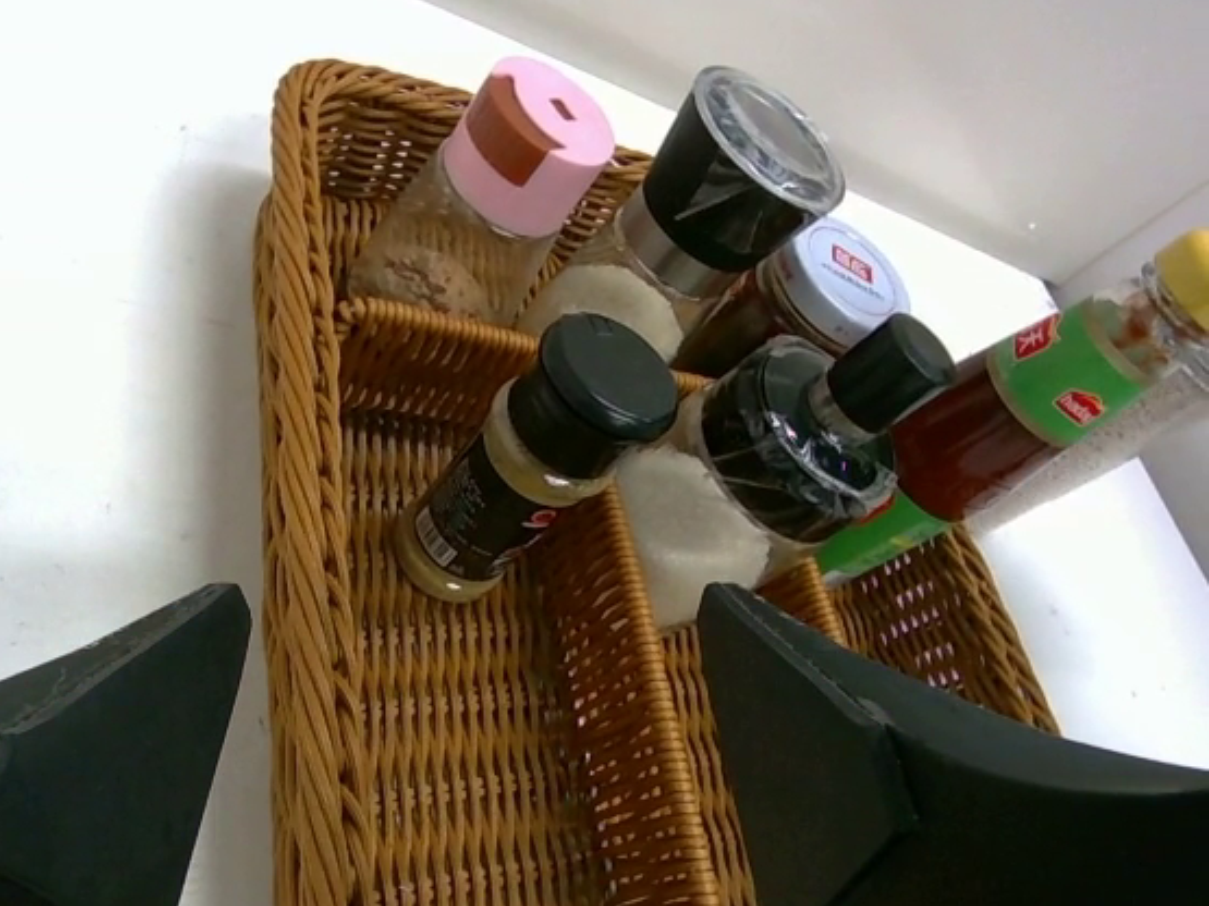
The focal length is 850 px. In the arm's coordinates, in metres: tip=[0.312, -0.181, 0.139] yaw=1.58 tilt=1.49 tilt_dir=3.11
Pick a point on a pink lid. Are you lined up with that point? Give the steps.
Pink lid: at (528, 147)
Where the gripper would land if it went straight down: (338, 723)
Error right in the picture ≈ 0.019 m
Error up in the picture ≈ 0.161 m
Picture right, in the arm's axes = (cos(yaw), sin(yaw)) = (cos(1.58), sin(1.58)) = (-0.009, 1.000)
Picture up, in the arm's axes = (-sin(yaw), cos(yaw)) = (-1.000, -0.009)
Move = error right × picture right + error up × picture up = 0.019 × (-0.009, 1.000) + 0.161 × (-1.000, -0.009) = (-0.161, 0.018) m
Target = tip + move = (0.312, -0.181) + (-0.161, 0.018) = (0.151, -0.163) m
Distance to move = √((-0.161)² + 0.018²) = 0.162 m
Lined up (within 0.02 m)? 0.162 ≥ 0.02, so no
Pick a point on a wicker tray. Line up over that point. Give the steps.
Wicker tray: at (508, 839)
Where the gripper would land if it went straight down: (338, 723)
Error right in the picture ≈ 0.073 m
Error up in the picture ≈ -0.008 m
Picture right, in the arm's axes = (cos(yaw), sin(yaw)) = (cos(1.58), sin(1.58)) = (-0.009, 1.000)
Picture up, in the arm's axes = (-sin(yaw), cos(yaw)) = (-1.000, -0.009)
Move = error right × picture right + error up × picture up = 0.073 × (-0.009, 1.000) + (-0.008) × (-1.000, -0.009) = (0.007, 0.073) m
Target = tip + move = (0.312, -0.181) + (0.007, 0.073) = (0.319, -0.108) m
Distance to move = √(0.007² + 0.073²) = 0.073 m
Lined up before moving (within 0.02 m)? 0.073 ≥ 0.02, so no
